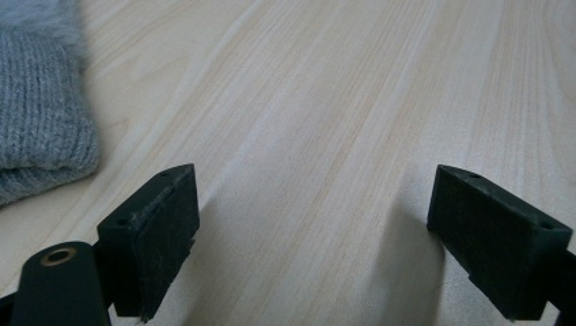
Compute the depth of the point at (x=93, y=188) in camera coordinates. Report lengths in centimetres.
11.0

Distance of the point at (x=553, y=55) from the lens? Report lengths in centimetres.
14.5

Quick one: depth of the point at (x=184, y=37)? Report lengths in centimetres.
14.9

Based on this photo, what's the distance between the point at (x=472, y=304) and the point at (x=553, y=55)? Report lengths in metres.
0.134

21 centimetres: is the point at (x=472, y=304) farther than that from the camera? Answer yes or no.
no

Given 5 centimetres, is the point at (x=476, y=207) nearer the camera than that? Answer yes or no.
no

